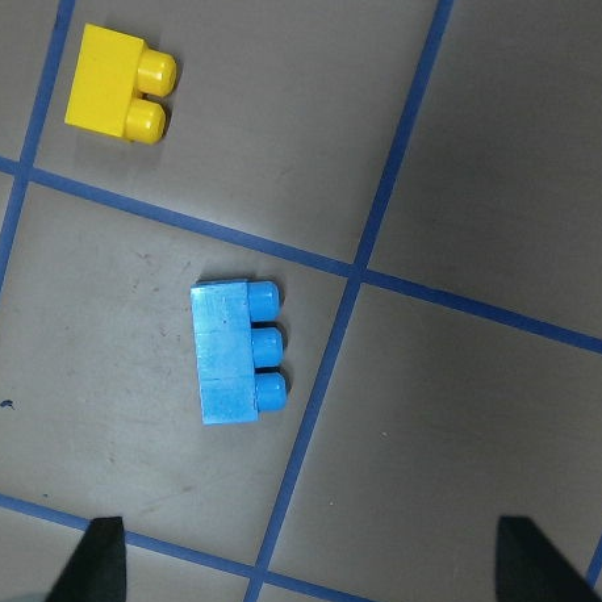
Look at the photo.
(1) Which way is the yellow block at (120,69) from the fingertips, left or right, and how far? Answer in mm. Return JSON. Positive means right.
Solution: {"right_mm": -106}
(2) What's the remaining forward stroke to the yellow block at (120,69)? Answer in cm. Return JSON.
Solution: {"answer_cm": 24.2}
